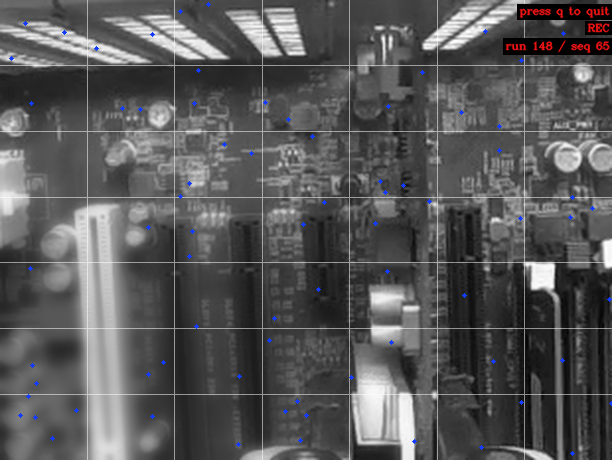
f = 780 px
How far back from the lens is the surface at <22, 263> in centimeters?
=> 22.8 cm
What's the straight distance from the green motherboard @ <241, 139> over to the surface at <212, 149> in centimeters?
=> 0.9 cm
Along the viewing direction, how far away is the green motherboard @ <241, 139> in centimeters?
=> 22.2 cm
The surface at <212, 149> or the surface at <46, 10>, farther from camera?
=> the surface at <212, 149>
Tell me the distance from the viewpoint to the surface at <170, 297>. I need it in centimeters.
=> 21.8 cm
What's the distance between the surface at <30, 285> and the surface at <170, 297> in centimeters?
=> 4.3 cm
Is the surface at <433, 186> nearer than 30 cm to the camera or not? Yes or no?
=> yes
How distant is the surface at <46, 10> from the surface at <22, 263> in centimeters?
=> 12.7 cm
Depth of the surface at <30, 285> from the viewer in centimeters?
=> 22.9 cm
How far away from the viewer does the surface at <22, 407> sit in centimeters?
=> 22.6 cm
